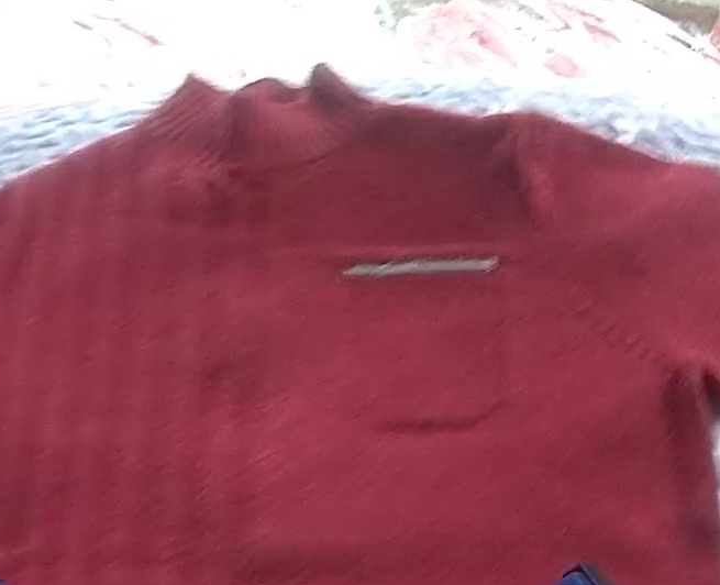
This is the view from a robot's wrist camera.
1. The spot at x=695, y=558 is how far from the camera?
28.4 cm
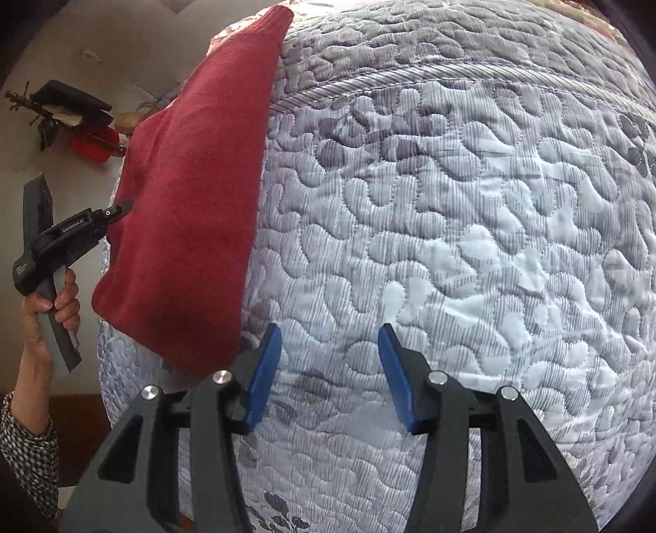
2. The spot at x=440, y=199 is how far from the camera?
29.1 cm
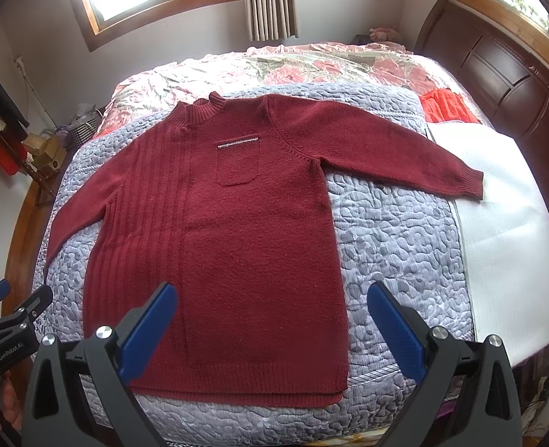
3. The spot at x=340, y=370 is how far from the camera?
25.8 cm
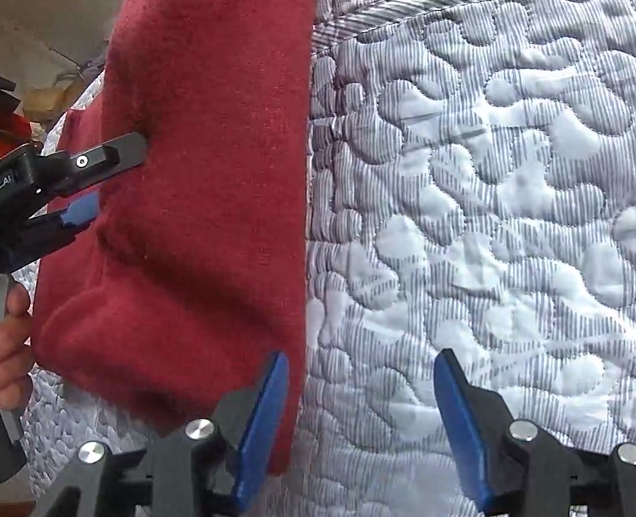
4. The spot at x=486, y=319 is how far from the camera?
14.1 cm
